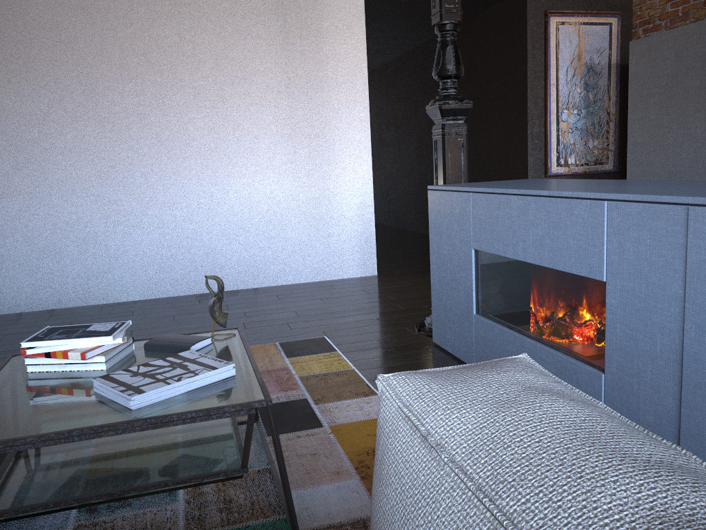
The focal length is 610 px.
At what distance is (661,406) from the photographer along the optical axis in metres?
1.70

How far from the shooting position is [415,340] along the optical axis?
11.0ft

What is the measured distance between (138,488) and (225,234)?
3.62m

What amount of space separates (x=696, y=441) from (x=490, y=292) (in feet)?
3.73

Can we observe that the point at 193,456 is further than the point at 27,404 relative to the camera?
Yes

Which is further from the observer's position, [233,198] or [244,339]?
[233,198]

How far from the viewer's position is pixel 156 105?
15.4 ft

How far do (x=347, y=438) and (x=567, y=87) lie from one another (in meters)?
4.53

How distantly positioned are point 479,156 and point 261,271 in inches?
111

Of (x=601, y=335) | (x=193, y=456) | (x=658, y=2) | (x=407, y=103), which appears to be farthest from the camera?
(x=407, y=103)

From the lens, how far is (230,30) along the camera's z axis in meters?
4.75

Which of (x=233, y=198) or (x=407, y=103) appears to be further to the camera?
(x=407, y=103)

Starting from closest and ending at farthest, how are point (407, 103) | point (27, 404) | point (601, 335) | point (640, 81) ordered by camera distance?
1. point (27, 404)
2. point (601, 335)
3. point (640, 81)
4. point (407, 103)

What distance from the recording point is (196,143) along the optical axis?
4.81 meters

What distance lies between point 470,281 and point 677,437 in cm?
122

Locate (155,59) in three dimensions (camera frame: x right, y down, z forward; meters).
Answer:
(-1.50, -1.59, 4.64)

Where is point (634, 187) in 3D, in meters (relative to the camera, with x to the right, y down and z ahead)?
(0.94, -0.27, 2.04)

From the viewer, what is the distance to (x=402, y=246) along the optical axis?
7.10 meters

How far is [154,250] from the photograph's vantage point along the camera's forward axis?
15.9ft

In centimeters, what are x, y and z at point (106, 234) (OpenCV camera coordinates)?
(-191, -26, 473)

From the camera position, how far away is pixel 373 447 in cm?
209

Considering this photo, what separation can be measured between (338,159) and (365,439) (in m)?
3.35

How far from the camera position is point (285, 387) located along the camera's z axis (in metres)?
2.71
